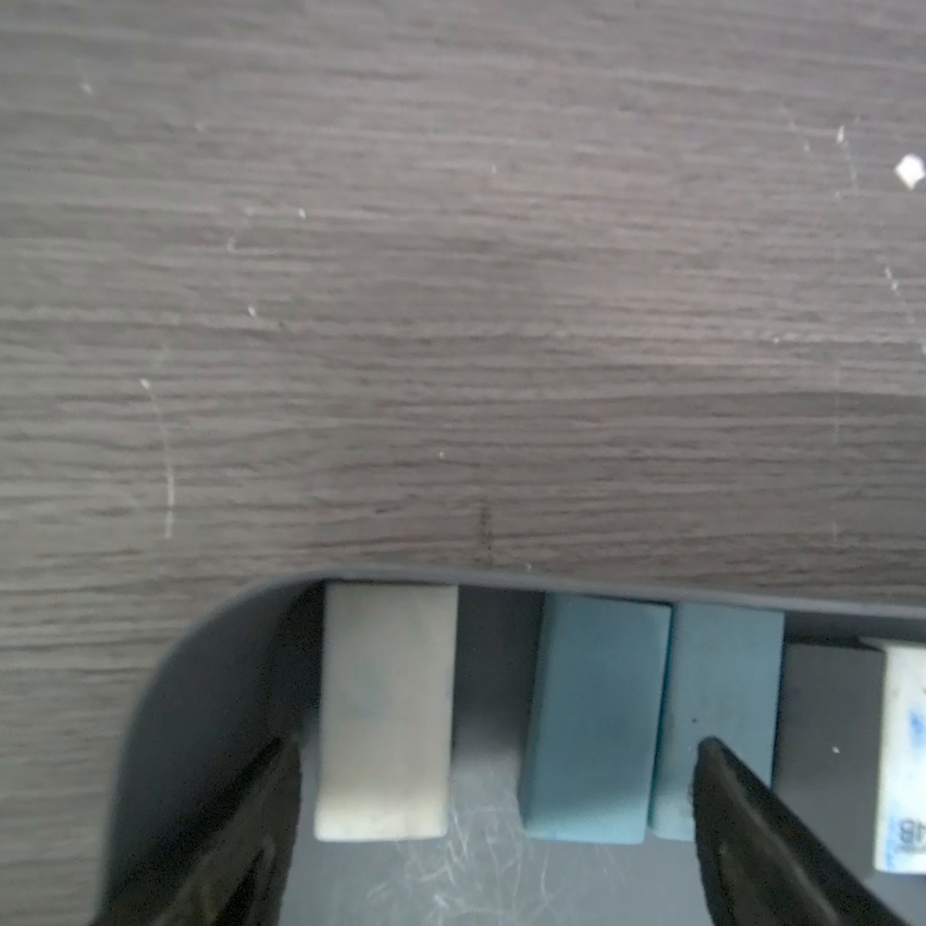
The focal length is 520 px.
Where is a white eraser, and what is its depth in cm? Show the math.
Position in the image: (359, 664)
Opposite edges: (320, 710), (452, 716)
Size in pixels = √((452 - 320)² + (716 - 710)²) = 132 px
Physical size ≈ 2.4 cm
Distance from the camera = focal length · physical size / size in pixels = 520 · 2.4 / 132 = 9.5 cm
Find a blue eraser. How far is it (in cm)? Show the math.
Position in the image: (601, 657)
Opposite edges: (532, 713), (657, 728)
Size in pixels = √((657 - 532)² + (728 - 713)²) = 126 px
Physical size ≈ 2.6 cm
Distance from the camera = focal length · physical size / size in pixels = 520 · 2.6 / 126 = 10.7 cm
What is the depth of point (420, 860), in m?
0.11
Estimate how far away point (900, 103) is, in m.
0.12
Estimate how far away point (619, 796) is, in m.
0.10
